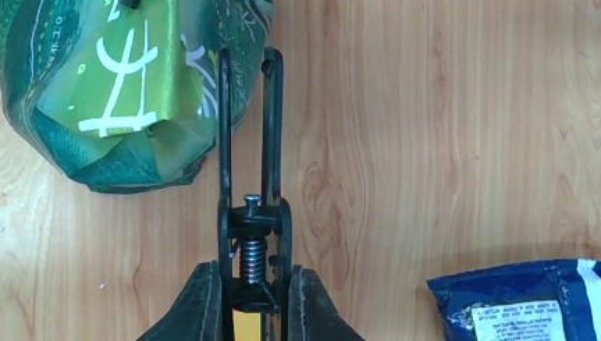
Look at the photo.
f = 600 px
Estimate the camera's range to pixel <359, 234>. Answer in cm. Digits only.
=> 38.7
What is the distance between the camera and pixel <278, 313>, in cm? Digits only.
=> 13.6
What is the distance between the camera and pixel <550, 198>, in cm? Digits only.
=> 42.0
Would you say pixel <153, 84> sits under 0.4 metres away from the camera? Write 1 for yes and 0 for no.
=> 1
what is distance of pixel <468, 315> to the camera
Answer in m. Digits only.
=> 0.351
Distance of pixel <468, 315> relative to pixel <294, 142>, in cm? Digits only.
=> 14.6
